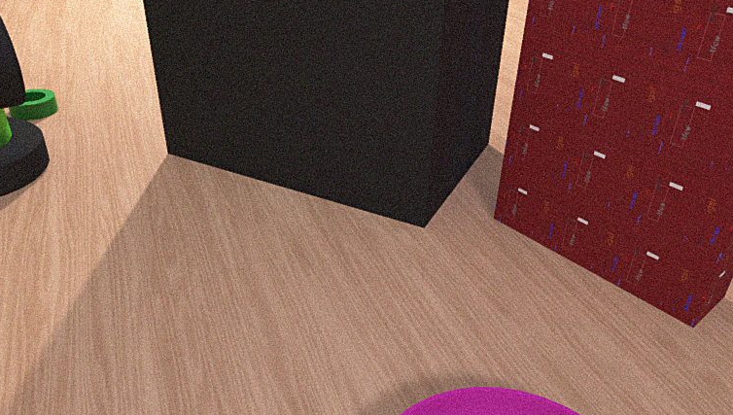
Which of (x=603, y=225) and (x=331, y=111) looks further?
(x=331, y=111)

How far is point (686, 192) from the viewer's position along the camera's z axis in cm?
42.3

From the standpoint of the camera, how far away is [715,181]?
0.41 meters

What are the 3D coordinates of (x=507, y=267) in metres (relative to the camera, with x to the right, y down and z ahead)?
(0.119, 0.051, 0.513)

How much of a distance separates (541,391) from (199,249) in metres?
0.30

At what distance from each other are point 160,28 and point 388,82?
0.24 m

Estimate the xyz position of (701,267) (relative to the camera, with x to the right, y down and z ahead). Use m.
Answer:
(0.240, 0.043, 0.433)

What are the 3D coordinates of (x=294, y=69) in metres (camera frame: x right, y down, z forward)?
(-0.064, -0.122, 0.543)

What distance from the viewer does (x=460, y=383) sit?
0.41 metres

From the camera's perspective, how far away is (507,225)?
1.853 feet

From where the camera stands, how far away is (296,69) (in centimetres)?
54.2

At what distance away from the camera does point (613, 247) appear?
48.4 centimetres

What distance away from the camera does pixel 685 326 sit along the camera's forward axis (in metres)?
0.46

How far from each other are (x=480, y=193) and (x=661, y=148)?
21.2 cm

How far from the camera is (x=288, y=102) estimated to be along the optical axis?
563 millimetres

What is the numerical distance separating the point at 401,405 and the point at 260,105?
1.039ft

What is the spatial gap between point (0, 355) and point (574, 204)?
0.44 m

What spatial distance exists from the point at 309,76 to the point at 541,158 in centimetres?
21.2

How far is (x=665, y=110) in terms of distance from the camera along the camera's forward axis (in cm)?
41.5
